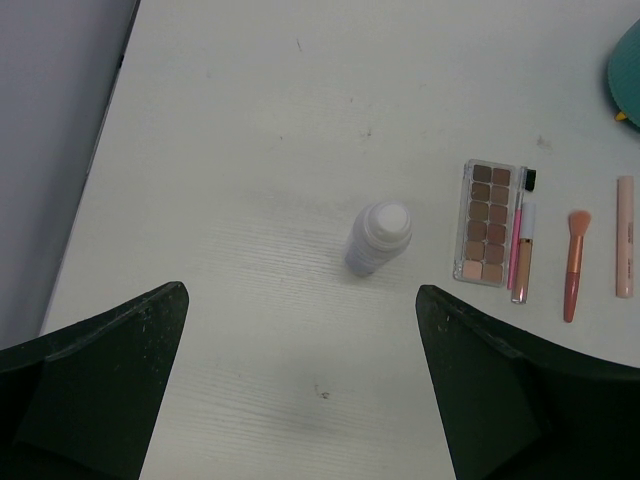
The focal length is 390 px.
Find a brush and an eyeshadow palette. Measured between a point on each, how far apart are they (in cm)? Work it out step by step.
Brush: at (578, 219), depth: about 40.7 cm
Eyeshadow palette: at (492, 185), depth: about 41.3 cm
Offset in the image plane: about 9.6 cm
Depth offset = 41.3 - 40.7 = 0.6 cm
Straight-line distance = sqrt(offset in the image plane^2 + depth offset^2) = sqrt(9.6^2 + 0.6^2) = 9.6 cm
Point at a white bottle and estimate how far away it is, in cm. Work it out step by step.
Pixel: (381, 232)
Edges: (360, 212), (392, 258)
Size in the image = sqrt((392 - 360)^2 + (258 - 212)^2) = 56 px
Physical size: about 3.9 cm
Distance = focal length * physical size / size in the image = 390 * 3.9 / 56 = 27.2 cm
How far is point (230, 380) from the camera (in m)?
0.376
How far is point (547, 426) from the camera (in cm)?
6.6
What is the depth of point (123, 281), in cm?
39.3
